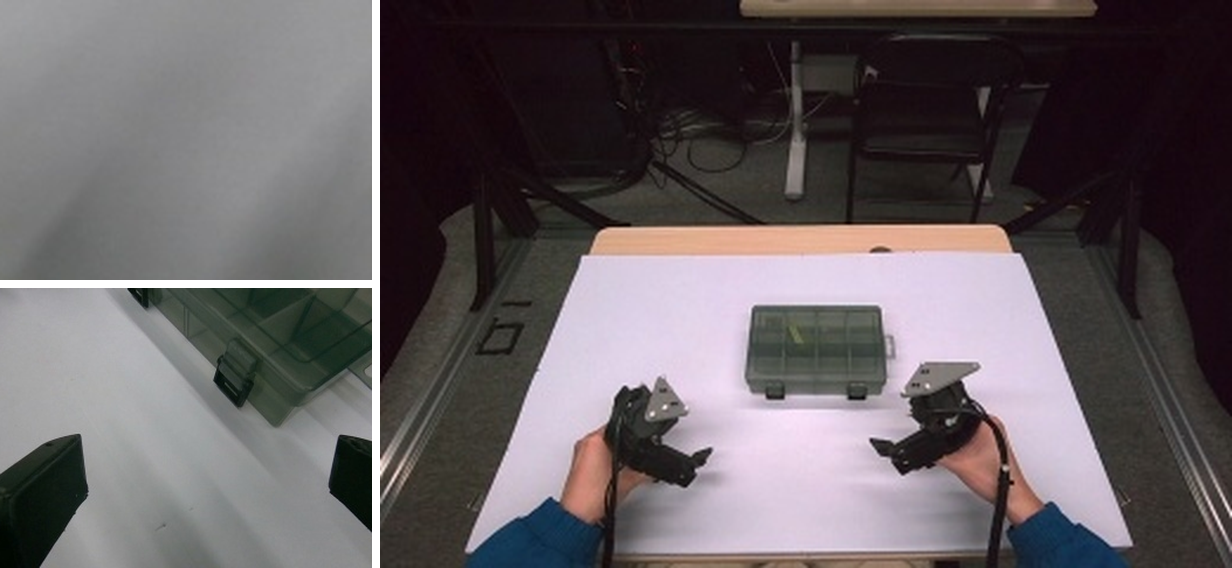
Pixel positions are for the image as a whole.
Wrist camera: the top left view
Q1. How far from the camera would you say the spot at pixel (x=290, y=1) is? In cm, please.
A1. It's 14.0 centimeters away.

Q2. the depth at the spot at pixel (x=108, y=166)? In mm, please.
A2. Depth: 128 millimeters.

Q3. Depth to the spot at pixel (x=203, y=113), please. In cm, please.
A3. Close to 13.1 centimeters.

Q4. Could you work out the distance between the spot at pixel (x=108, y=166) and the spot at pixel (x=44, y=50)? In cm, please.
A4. Around 3.7 centimeters, point to point.

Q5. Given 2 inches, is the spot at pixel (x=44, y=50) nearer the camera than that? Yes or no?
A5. no

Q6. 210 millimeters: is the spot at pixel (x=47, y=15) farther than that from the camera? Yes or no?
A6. no

